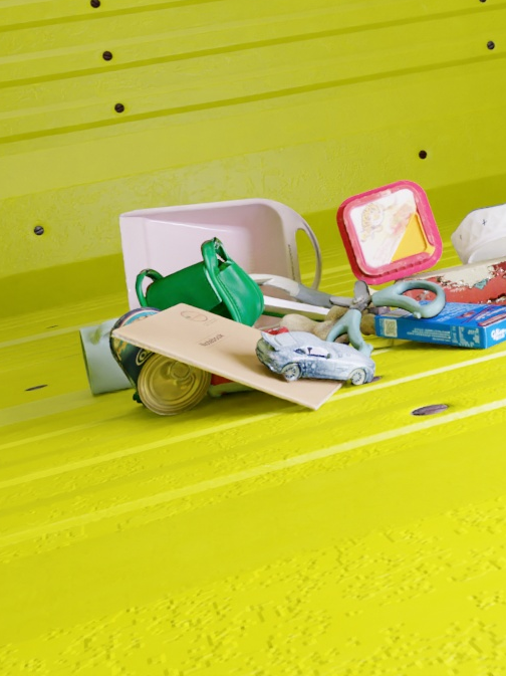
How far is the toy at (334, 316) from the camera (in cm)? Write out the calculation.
Edges: (279, 325), (369, 288)
Real size ≈ 11.7 cm
Size in the image = √((369 − 279)² + (325 − 288)²) = 97 px
Focal length ≈ 920 px
Depth = focal length × real size ÷ size in the image = 920 × 11.7 ÷ 97 = 111.0 cm
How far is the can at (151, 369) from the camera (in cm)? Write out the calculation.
Edges: (118, 318), (192, 408)
Real size ≈ 11.9 cm
Size in the image = √((192 − 118)² + (408 − 318)²) = 117 px
Depth = focal length × real size ÷ size in the image = 920 × 11.9 ÷ 117 = 93.6 cm
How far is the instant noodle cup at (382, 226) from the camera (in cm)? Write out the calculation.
Edges: (345, 249), (434, 219)
Real size ≈ 12.1 cm
Size in the image = √((434 − 345)² + (249 − 219)²) = 94 px
Depth = focal length × real size ÷ size in the image = 920 × 12.1 ÷ 94 = 118.4 cm
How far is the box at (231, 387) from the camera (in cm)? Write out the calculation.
Edges: (212, 396), (286, 330)
Real size ≈ 11.2 cm
Size in the image = √((286 − 212)² + (396 − 330)²) = 99 px
Depth = focal length × real size ÷ size in the image = 920 × 11.2 ÷ 99 = 104.1 cm
